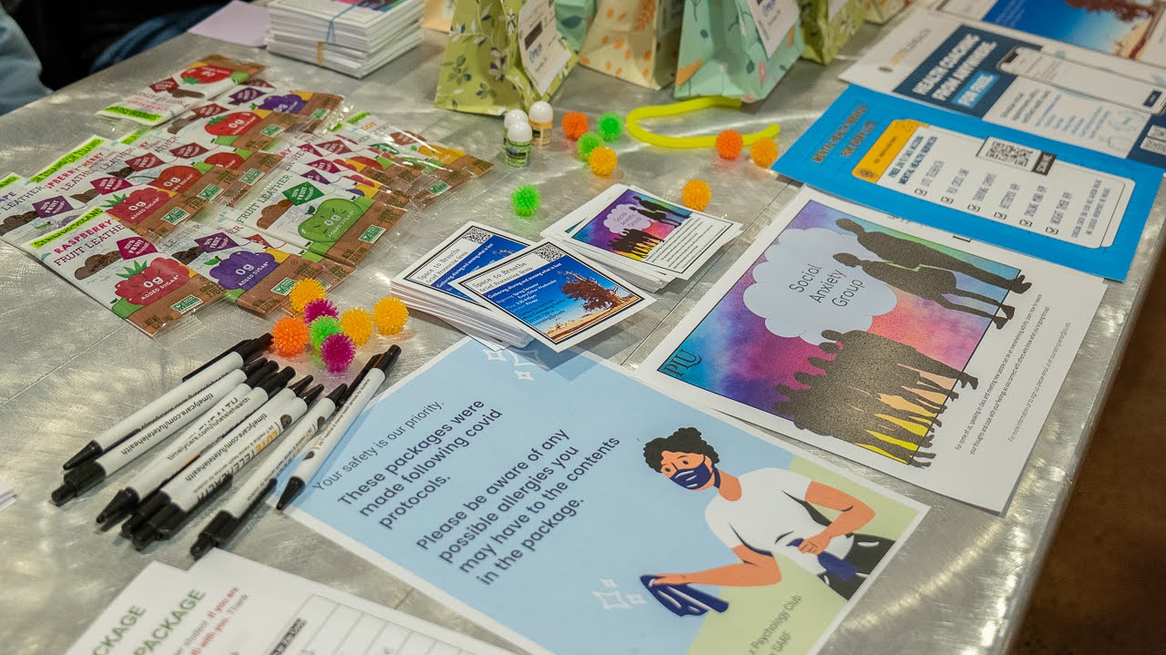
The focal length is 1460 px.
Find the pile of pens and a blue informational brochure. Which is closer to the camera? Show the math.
Pile of pens: pixel (219, 445), depth ≈ 81.5 cm
Blue informational brochure: pixel (979, 179), depth ≈ 111.7 cm
Compare the depths: 81.5 < 111.7
Closer to the camera: pile of pens
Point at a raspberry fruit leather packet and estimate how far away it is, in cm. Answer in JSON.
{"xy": [124, 271], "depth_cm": 94.0}
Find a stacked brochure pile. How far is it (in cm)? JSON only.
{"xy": [516, 291], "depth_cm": 93.6}
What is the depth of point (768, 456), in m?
0.853
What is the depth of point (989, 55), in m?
1.305
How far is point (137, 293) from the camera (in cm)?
92.4
